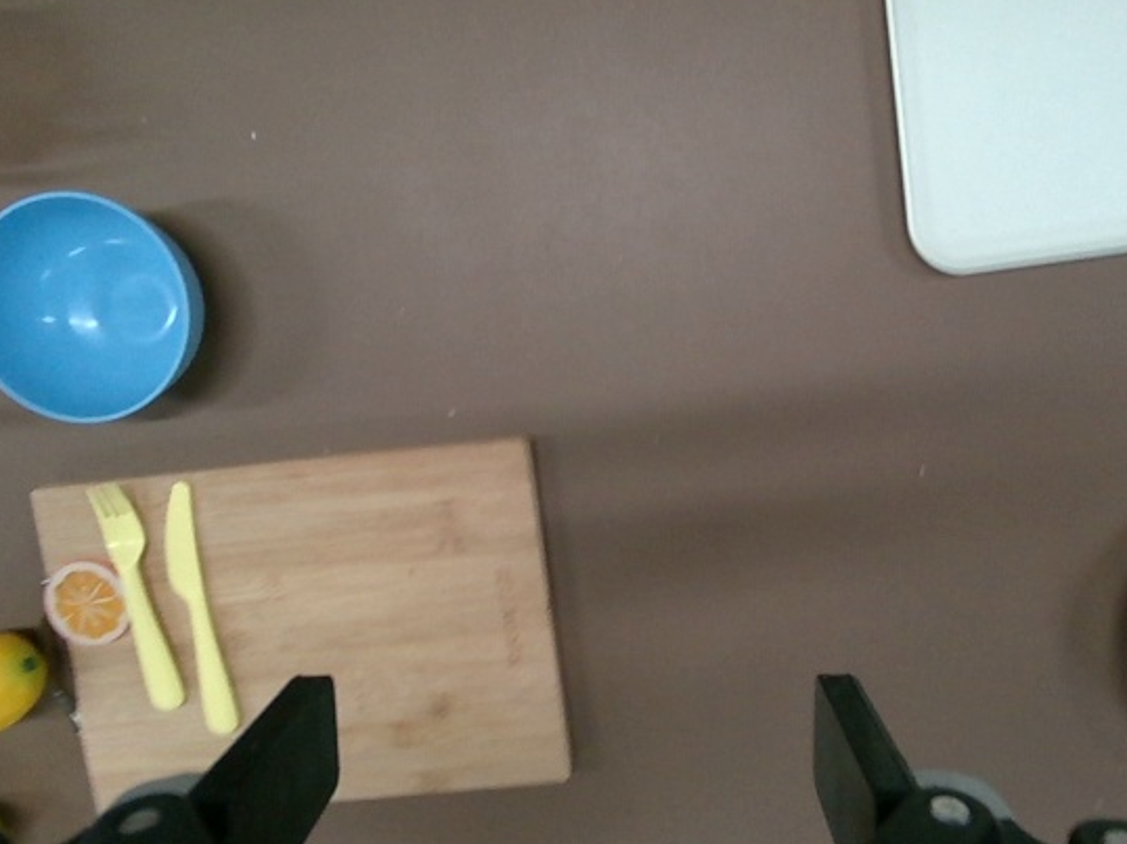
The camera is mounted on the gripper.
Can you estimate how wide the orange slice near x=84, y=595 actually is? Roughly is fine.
about 0.05 m

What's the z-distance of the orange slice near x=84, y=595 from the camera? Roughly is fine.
about 0.53 m

